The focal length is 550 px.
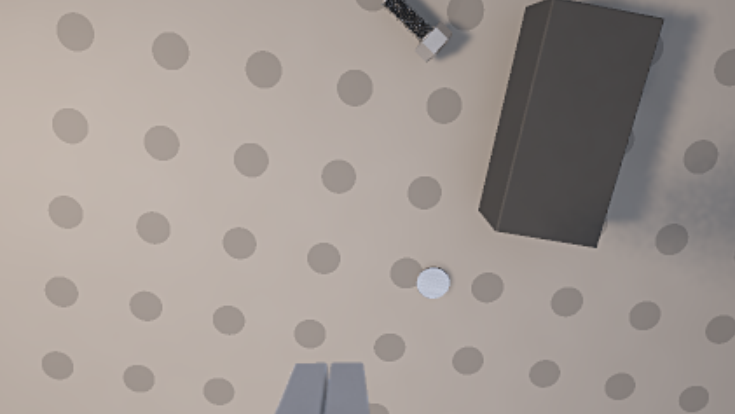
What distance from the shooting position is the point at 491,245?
29.0 cm

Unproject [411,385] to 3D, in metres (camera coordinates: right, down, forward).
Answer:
(0.025, 0.102, 0.310)

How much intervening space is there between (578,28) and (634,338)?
0.178m

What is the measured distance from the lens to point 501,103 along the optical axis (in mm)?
272

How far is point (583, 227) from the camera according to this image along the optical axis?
246mm

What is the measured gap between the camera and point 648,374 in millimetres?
309

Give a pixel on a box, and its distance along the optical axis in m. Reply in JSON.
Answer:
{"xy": [566, 119], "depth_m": 0.234}

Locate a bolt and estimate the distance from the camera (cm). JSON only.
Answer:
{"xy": [418, 27], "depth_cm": 25.2}

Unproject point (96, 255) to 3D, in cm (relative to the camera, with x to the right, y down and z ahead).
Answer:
(-14.3, 2.6, 29.0)

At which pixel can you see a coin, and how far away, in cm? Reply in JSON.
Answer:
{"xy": [433, 282], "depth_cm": 29.2}

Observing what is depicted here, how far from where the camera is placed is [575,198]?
0.242 meters

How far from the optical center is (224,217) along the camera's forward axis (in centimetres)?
28.5

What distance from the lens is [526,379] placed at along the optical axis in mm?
310

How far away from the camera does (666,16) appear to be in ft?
0.860
